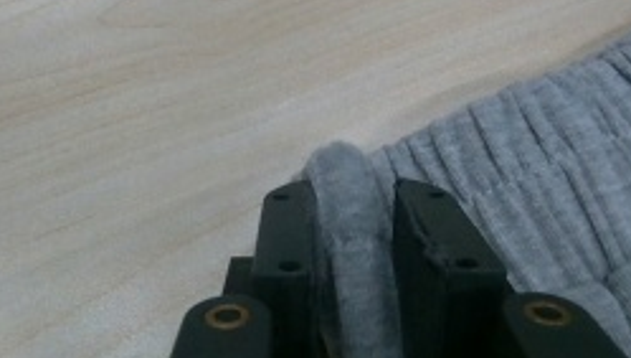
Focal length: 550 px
Q1. What distance is point <551, 163> from the camera at, in cm? Digits only.
A1. 11.1

Q2. Figure out whether point <366, 112> or point <31, 305> is nearer the camera.
A2. point <31, 305>

Q3. what is distance of point <280, 239> to the camera
Give it in cm. Digits only.
A3. 8.1

